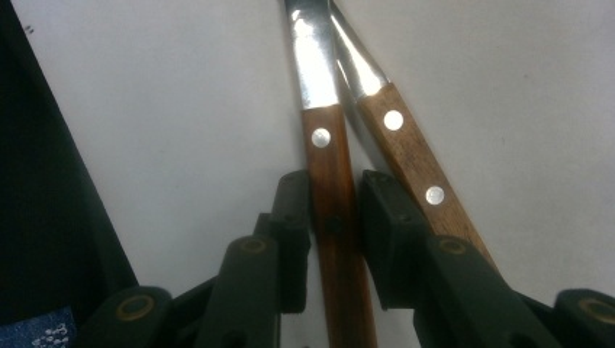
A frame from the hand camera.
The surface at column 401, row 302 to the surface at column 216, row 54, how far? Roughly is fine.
The real-world distance between the surface at column 401, row 302 and the surface at column 216, row 54 is approximately 95 mm.
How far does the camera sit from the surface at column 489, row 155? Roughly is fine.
From the viewpoint of this photo, the surface at column 489, row 155 is 110 mm away.
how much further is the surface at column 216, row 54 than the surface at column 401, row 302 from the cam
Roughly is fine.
The range offset of the surface at column 216, row 54 beyond the surface at column 401, row 302 is 37 mm.
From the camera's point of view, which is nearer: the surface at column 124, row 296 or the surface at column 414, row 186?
Comparing the surface at column 124, row 296 with the surface at column 414, row 186, the nearer to the camera is the surface at column 124, row 296.
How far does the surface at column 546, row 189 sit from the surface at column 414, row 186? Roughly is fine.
Between the surface at column 414, row 186 and the surface at column 546, row 189, the distance is 53 mm.
